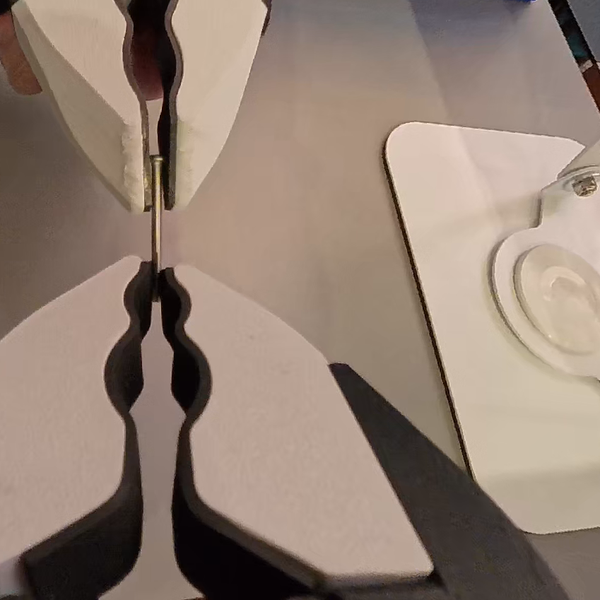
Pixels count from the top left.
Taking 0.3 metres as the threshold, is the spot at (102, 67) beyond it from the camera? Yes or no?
No

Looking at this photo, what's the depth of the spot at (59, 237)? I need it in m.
0.236 metres

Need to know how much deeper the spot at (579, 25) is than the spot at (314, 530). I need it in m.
0.423 metres

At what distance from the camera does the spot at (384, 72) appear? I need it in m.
0.378 metres

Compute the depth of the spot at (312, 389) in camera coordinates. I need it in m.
0.094 metres

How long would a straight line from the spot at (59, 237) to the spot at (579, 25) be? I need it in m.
0.438 metres

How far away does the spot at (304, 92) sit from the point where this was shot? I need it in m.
0.339 metres

